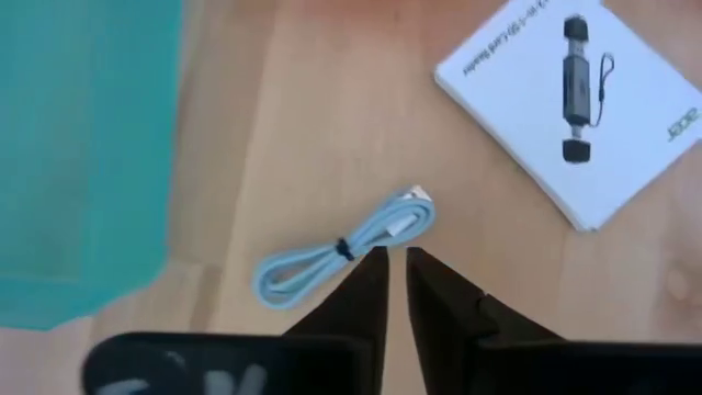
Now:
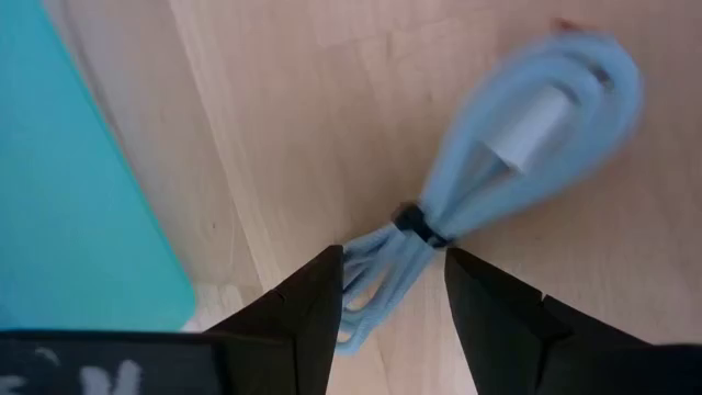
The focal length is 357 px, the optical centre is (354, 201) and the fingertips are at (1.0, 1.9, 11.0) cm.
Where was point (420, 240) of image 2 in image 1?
[343, 257]
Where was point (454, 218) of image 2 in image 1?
[363, 248]
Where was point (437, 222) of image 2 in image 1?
[355, 249]
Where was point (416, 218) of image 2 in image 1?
[343, 247]
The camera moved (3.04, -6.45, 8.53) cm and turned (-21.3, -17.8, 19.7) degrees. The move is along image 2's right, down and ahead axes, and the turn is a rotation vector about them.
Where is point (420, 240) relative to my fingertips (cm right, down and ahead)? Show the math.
In image 1: (343, 257)
Lens distortion: small
Corrected for the turn = (343, 257) rotated by (21.3, 17.8, -19.7) degrees = (453, 104)
Parallax in y = 104 - 240 = -136 px
Pixels from centre = 104 - 201 = -97 px
Depth = (focal length * move down - pixels from centre * move ahead) / parallax = (357 * (-6.45) - (-97) * 8.53) / (-136) = (-2302.65 - (-827.41)) / (-136) = -1475.24 / (-136) = 10.8 cm
Right of the camera = (x - centre x) * depth / focal length = (420 - 354) * 10.8 / 357 = 2.0 cm
Down from the camera = (y - centre y) * depth / focal length = (240 - 201) * 10.8 / 357 = 1.2 cm
Offset = (right, down, depth) - fingertips = (2.0, 1.2, 10.8) - (1.0, 1.9, 11.0) = (1.0, -0.7, -0.2) cm
Between the fingers? yes
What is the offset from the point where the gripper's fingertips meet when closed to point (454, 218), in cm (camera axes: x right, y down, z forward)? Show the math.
In image 1: (363, 248)
Lens distortion: small
Corrected for the turn = (363, 248) rotated by (21.3, 17.8, -19.7) degrees = (472, 87)
Parallax in y = 87 - 218 = -131 px
Pixels from centre = 87 - 201 = -114 px
Depth = (focal length * move down - pixels from centre * move ahead) / parallax = (357 * (-6.45) - (-114) * 8.53) / (-131) = (-2302.65 - (-972.42)) / (-131) = -1330.23 / (-131) = 10.2 cm
Right of the camera = (x - centre x) * depth / focal length = (454 - 354) * 10.2 / 357 = 2.9 cm
Down from the camera = (y - centre y) * depth / focal length = (218 - 201) * 10.2 / 357 = 0.5 cm
Offset = (right, down, depth) - fingertips = (2.9, 0.5, 10.2) - (1.0, 1.9, 11.0) = (1.9, -1.4, -0.8) cm
Between the fingers? maybe
